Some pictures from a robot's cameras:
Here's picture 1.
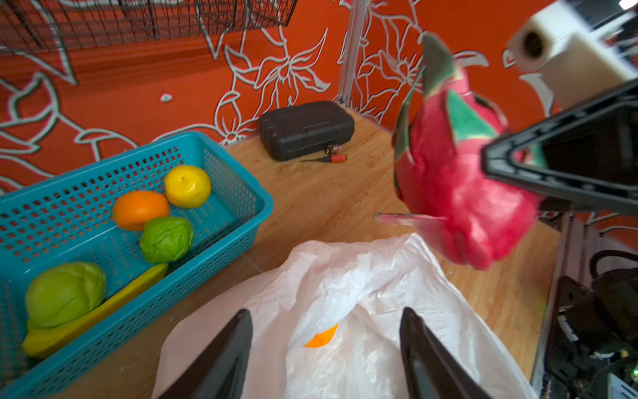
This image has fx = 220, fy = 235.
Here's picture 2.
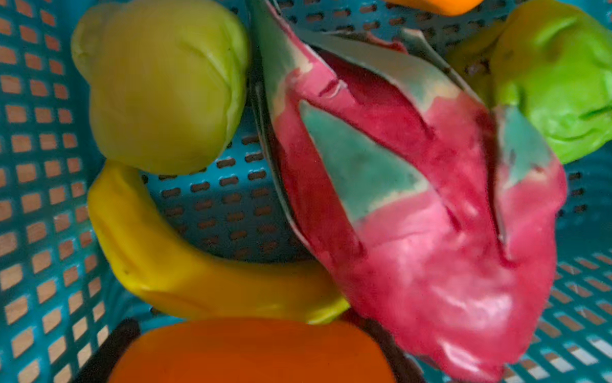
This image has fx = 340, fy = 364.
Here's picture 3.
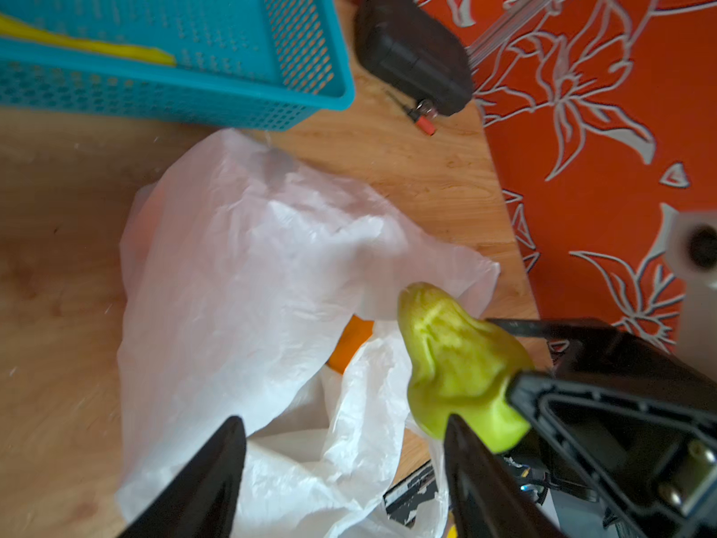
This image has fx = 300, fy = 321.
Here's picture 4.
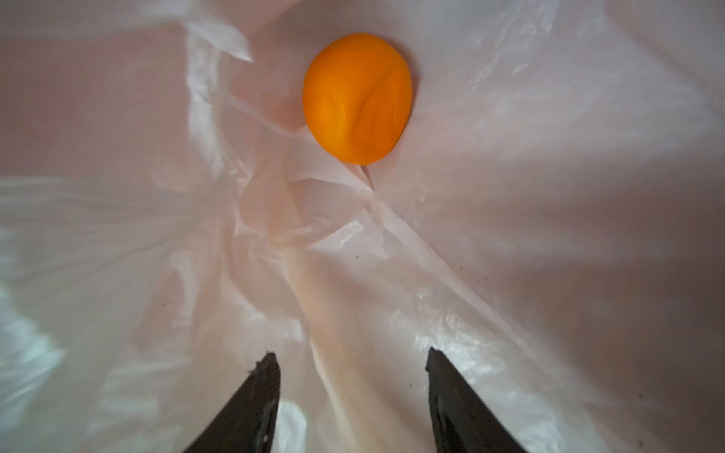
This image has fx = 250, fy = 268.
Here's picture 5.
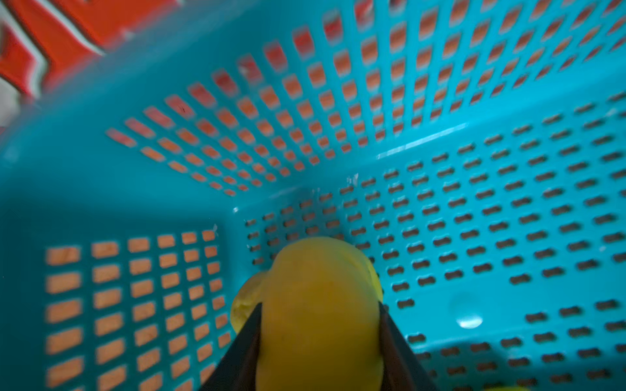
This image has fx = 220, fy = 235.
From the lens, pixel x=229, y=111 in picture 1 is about 57.8 centimeters away.
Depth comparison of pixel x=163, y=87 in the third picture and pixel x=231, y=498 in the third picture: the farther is pixel x=163, y=87 in the third picture.
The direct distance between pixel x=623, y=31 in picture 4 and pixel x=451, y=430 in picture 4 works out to 16.8 centimeters.
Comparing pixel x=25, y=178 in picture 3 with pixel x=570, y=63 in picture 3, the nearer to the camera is pixel x=25, y=178 in picture 3.
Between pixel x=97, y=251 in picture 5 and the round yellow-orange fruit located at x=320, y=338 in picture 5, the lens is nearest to the round yellow-orange fruit located at x=320, y=338 in picture 5.
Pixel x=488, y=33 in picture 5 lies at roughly 8.5 centimeters from the camera.
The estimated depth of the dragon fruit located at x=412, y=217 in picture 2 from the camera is 11.3 centimeters.
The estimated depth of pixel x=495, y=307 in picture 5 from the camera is 11.8 centimeters.
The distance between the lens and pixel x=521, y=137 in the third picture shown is 74.3 centimeters.
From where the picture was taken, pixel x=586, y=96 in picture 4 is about 11.8 centimeters away.
